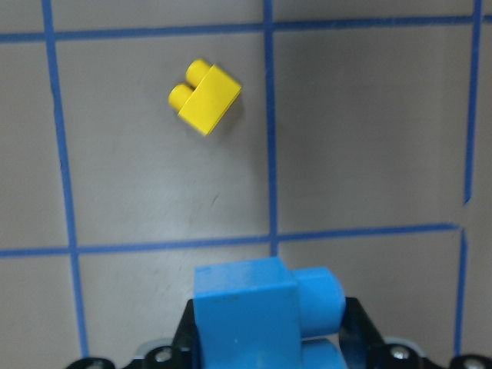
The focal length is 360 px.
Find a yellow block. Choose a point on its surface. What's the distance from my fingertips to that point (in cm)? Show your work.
Where the fingertips would meet: at (275, 313), depth ≈ 16.0 cm
Yellow block: at (202, 105), depth ≈ 37.7 cm
Ahead = object depth - fingertip depth = 37.7 - 16.0 = 21.7 cm
Right of the fingertips ≈ -6.0 cm
Down from the fingertips ≈ -14.2 cm
Distance = sqrt(ahead^2 + right^2 + down^2) = sqrt(21.7^2 + (-6.0)^2 + (-14.2)^2) = 26.6 cm
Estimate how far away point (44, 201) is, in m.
0.417
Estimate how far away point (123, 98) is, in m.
0.403
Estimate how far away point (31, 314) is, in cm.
43.8
